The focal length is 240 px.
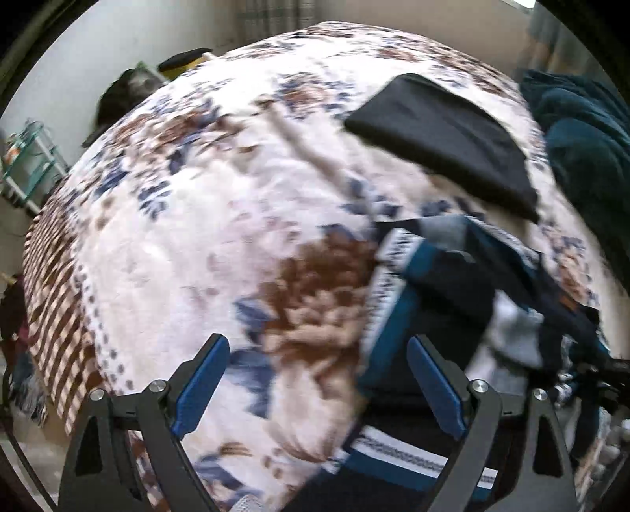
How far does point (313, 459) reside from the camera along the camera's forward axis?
154 millimetres

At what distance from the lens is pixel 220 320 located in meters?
0.204

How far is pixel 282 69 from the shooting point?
403mm

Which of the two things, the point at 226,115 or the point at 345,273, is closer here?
the point at 345,273

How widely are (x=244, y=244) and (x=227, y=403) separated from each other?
15.3 cm

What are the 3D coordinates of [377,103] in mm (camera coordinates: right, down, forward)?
(98, -258, 305)

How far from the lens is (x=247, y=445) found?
15.8 cm

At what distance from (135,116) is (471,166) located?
724 mm

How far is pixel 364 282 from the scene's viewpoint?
0.221 meters

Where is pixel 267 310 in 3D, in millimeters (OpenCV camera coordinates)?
(-43, 38, 209)

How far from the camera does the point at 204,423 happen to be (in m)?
0.164

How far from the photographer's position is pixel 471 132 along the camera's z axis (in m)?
0.286

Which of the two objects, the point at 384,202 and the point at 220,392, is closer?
the point at 220,392

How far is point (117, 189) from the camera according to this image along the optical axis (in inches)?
11.07

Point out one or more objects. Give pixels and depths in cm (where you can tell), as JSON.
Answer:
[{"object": "glass shelf", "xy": [28, 158]}, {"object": "folded black garment", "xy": [445, 134], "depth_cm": 28.1}, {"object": "floral bedspread", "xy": [197, 221], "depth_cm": 24.7}, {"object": "navy knit sweater", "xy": [453, 284], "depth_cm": 17.2}, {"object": "teal blanket", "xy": [587, 150]}]

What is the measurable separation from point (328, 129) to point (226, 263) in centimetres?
24.1

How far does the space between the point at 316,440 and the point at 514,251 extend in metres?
0.301
